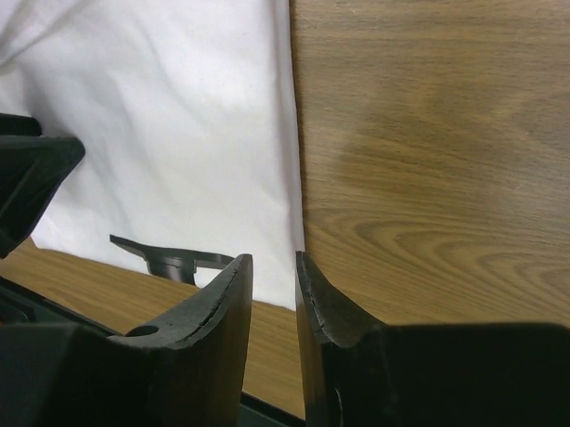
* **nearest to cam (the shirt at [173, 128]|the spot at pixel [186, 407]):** the spot at pixel [186, 407]
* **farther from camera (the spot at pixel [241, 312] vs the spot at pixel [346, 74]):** the spot at pixel [346, 74]
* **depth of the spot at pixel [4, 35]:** 0.230 meters
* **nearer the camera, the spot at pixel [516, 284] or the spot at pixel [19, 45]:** the spot at pixel [516, 284]
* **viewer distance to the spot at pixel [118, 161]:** 0.230 meters
